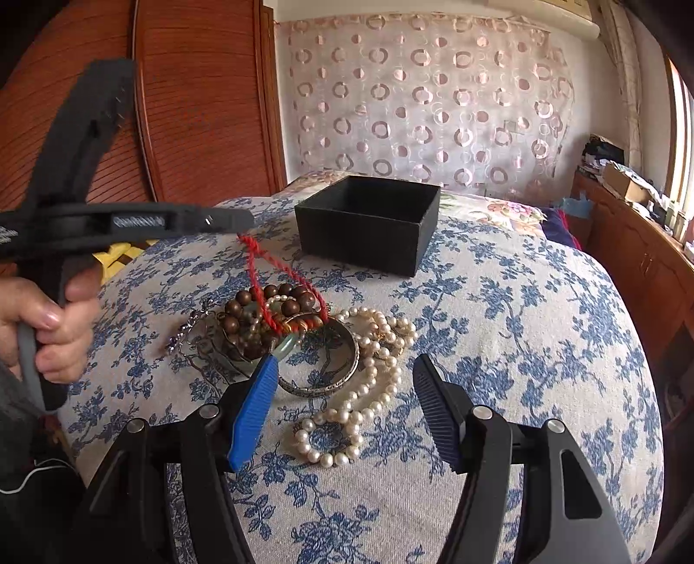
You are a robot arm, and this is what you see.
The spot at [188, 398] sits 16 cm from the camera.
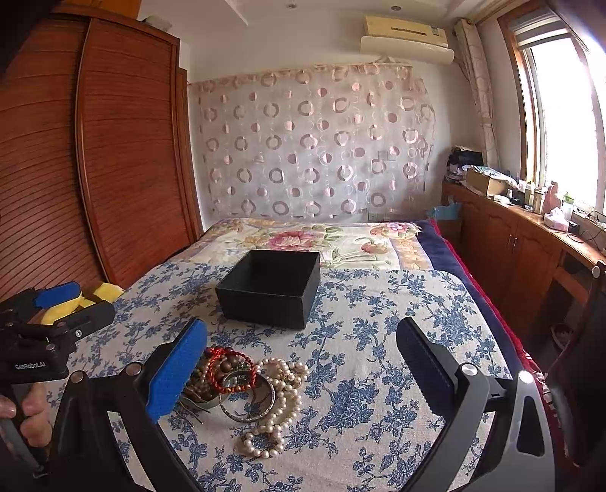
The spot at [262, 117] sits 189 cm from the camera.
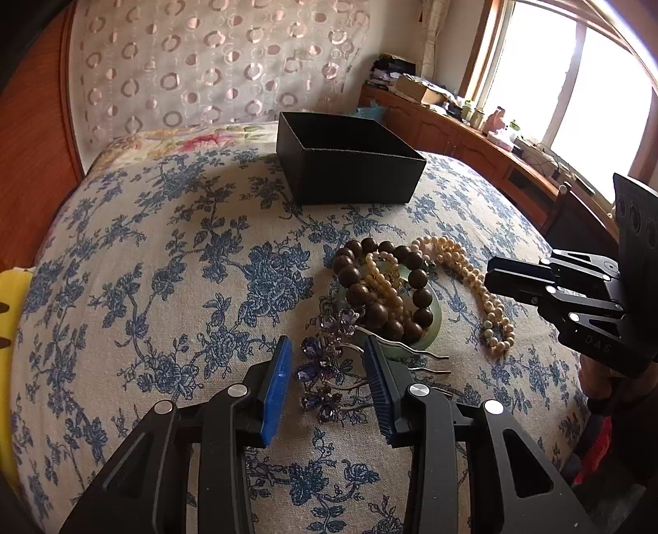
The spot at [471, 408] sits 7 cm from the camera.
